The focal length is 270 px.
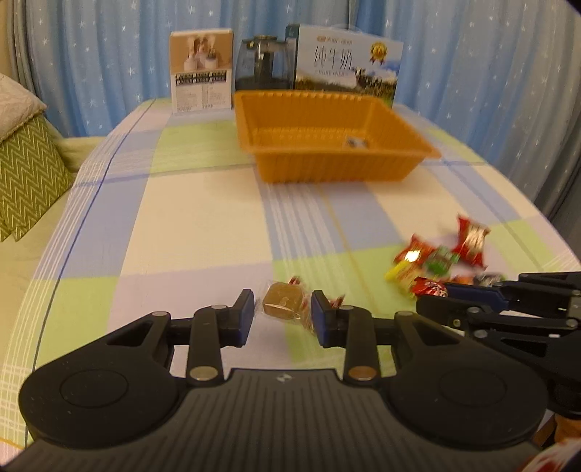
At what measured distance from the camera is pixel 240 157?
1.273ft

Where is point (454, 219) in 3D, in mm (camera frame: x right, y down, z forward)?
(237, -14, 321)

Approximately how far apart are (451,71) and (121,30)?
3.866 ft

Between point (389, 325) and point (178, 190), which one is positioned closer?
point (389, 325)

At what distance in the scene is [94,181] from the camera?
0.327m

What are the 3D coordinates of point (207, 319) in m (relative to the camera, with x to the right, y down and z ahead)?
(-0.027, 0.032, 0.090)

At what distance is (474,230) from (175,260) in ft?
1.051

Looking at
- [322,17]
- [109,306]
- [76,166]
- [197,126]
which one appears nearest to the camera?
[109,306]

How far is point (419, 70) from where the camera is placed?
0.706m

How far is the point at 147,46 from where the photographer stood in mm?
714

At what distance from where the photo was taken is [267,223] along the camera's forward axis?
288mm

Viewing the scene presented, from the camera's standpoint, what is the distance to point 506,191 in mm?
405

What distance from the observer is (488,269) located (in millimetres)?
254

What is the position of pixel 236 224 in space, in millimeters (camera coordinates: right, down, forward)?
(-50, -5, 283)

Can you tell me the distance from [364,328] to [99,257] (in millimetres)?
261

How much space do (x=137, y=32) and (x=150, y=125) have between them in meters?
0.578

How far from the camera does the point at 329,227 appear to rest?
0.290m

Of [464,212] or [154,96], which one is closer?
[464,212]

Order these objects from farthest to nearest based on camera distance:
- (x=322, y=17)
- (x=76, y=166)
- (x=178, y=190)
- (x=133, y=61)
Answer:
1. (x=76, y=166)
2. (x=133, y=61)
3. (x=322, y=17)
4. (x=178, y=190)

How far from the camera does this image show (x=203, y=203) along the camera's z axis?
12.01 inches

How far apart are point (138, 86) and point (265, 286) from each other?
3.223 ft

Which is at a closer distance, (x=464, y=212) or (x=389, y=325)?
(x=389, y=325)

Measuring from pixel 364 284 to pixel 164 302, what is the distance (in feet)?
0.580
